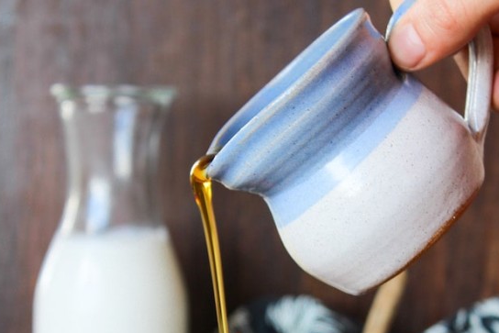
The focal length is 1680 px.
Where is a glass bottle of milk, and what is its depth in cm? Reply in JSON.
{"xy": [109, 255], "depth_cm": 87.9}
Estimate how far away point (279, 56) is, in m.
0.994
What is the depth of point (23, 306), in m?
1.045
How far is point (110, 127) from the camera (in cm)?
89.3
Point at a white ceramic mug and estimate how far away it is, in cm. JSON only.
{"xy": [356, 155], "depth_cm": 51.0}
